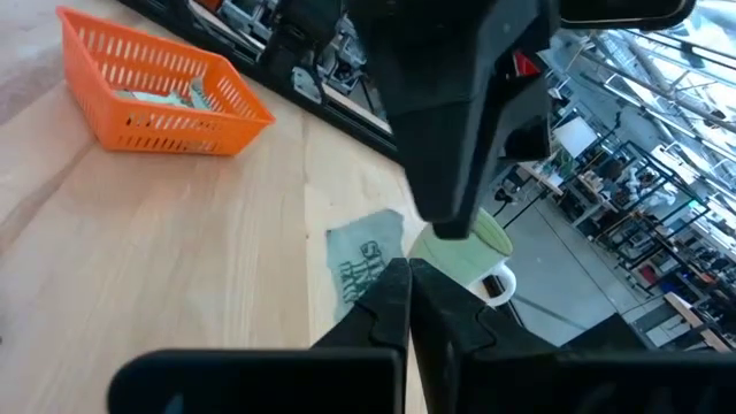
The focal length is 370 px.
### Give me the depth of the spot at (435, 314).
approx. 7.5 centimeters

### Please determine whether the spot at (443, 50) is closer to the camera than the spot at (97, 76).
yes

### Check whether the spot at (684, 101) lies at a greater depth than the spot at (190, 244).
yes

### Which of the spot at (444, 56) and the spot at (697, 68) is the camera farther from?
the spot at (697, 68)

### In the actual world, the spot at (190, 244) is how far from the spot at (684, 101)?
approx. 554.8 centimeters

